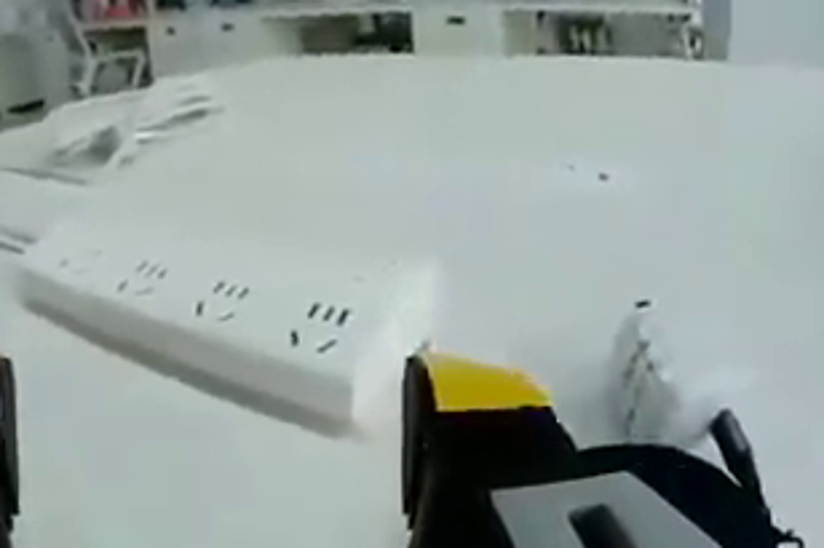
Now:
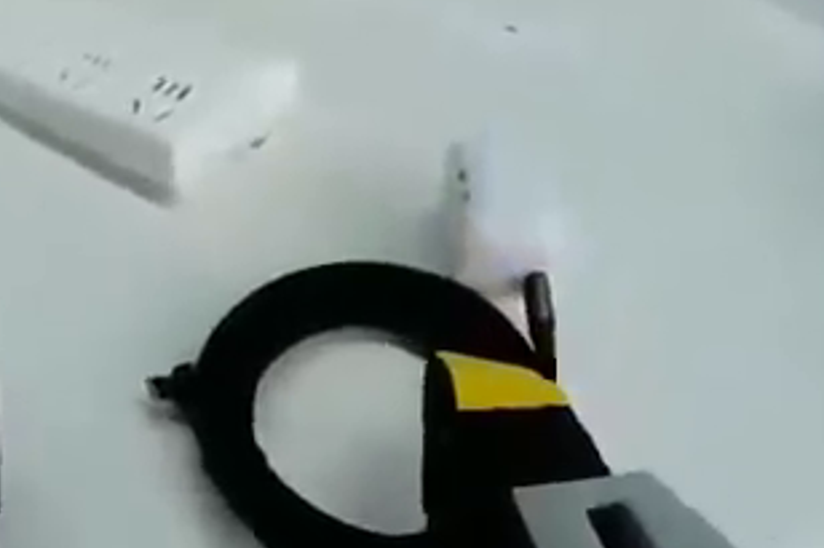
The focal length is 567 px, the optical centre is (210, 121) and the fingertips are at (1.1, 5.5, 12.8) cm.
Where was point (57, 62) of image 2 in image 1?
[189, 295]
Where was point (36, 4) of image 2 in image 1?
[128, 222]
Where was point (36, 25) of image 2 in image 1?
[147, 251]
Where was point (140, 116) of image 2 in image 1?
[301, 349]
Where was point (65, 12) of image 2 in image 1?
[163, 230]
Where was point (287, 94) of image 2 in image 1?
[431, 295]
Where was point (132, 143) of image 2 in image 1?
[302, 380]
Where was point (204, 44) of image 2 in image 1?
[328, 253]
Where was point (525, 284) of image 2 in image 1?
[714, 424]
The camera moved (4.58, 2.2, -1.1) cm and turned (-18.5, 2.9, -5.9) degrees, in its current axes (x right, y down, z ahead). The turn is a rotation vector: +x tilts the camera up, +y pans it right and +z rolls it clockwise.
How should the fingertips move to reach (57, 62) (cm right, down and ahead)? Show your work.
Same point in image 1: (189, 295)
Lens distortion: small
With the camera's turn undone = (189, 295) rotated by (18.5, -2.9, 5.9) degrees = (154, 103)
Parallax in x = 154 - 57 = 97 px
Pixels from centre = 154 - 210 = -56 px
Depth = (focal length · move right - pixels from centre · move ahead) / parallax = (567 · 4.58 - (-56) · (-1.1)) / 97 = (2596.86 - 61.6) / 97 = 2535.26 / 97 = 26.1 cm
Right of the camera ≈ -7.3 cm
Down from the camera ≈ -2.8 cm
From the fingertips = (right, down, depth) - fingertips = (-7.3, -2.8, 26.1) - (1.1, 5.5, 12.8) = (-8.4, -8.3, 13.3) cm
Is that point where the fingertips would close? no
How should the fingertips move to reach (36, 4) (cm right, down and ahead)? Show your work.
Same point in image 1: (128, 222)
Lens distortion: too large to triangulate
Depth ≈ 31.0 cm
Right of the camera ≈ -10.0 cm
Down from the camera ≈ -6.7 cm
From the fingertips = (right, down, depth) - fingertips = (-10.0, -6.7, 31.0) - (1.1, 5.5, 12.8) = (-11.1, -12.2, 18.2) cm
Is that point where the fingertips would close? no
